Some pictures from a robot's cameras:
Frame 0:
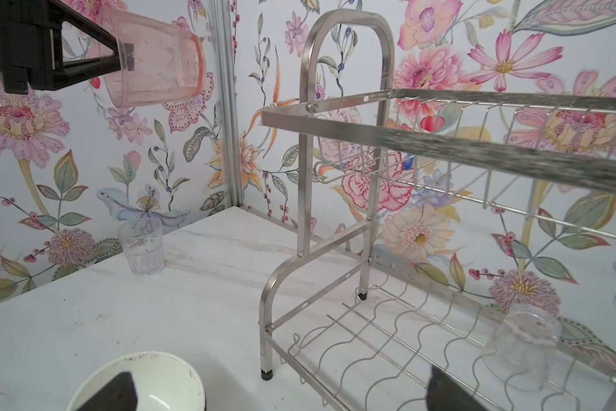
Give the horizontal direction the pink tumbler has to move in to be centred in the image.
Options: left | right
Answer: right
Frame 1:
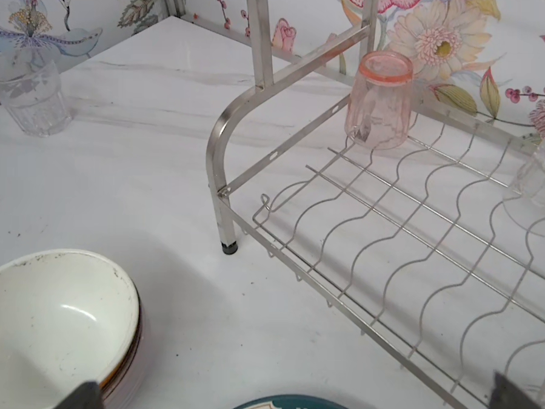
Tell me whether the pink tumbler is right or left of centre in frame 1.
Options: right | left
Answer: right
